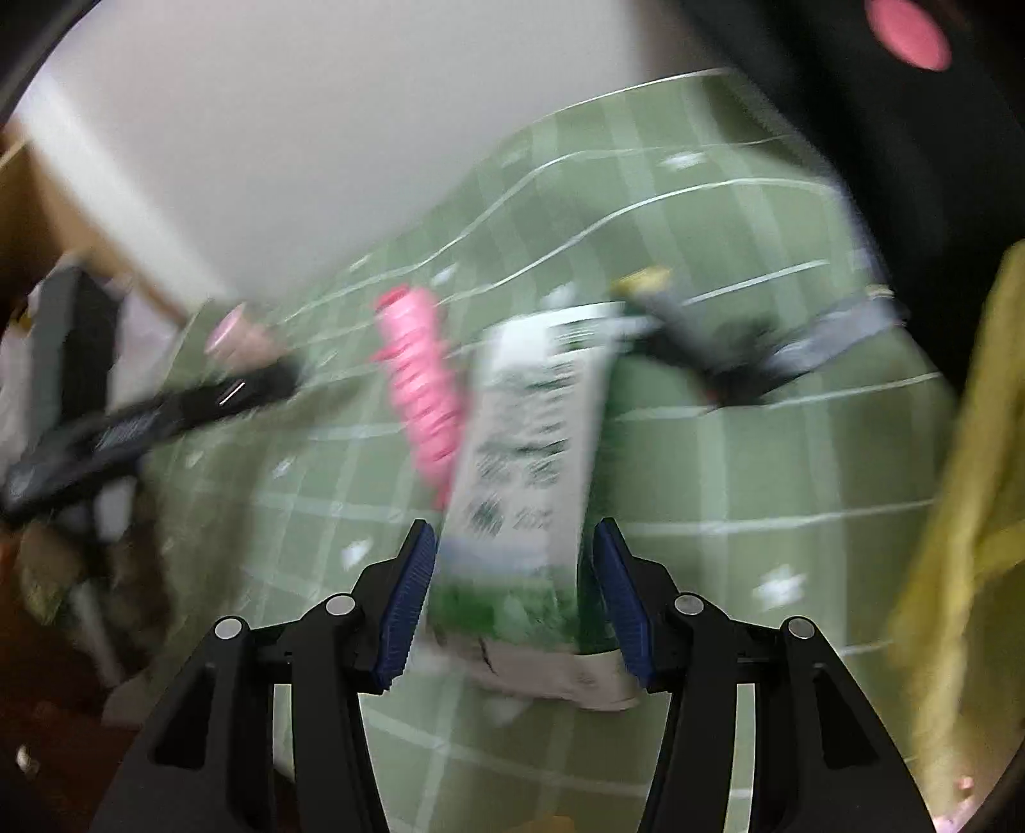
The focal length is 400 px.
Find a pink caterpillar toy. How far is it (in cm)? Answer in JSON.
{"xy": [425, 397], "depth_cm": 18.3}
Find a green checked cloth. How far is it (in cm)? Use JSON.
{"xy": [785, 507], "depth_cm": 11.6}
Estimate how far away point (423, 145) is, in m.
0.231
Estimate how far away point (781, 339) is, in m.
0.123
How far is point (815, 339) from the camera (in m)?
0.112
